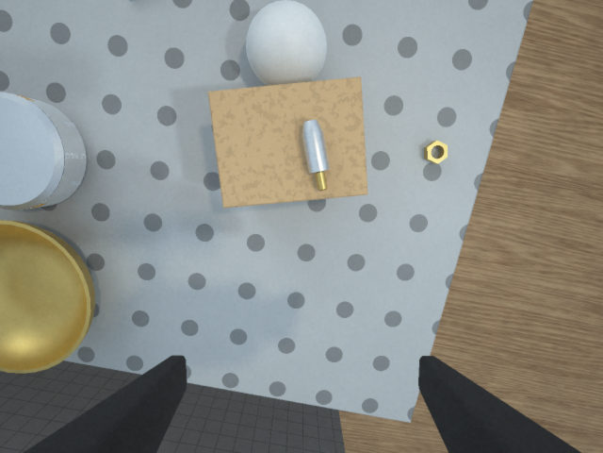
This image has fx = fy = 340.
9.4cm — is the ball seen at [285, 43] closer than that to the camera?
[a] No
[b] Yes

[a] No

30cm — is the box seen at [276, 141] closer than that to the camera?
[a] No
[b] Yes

[b] Yes

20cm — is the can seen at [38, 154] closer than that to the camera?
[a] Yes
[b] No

[b] No

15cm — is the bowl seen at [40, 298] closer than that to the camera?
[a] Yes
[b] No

[b] No

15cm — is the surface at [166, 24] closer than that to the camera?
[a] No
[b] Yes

[a] No

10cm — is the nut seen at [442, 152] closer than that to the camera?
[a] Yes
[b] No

[b] No

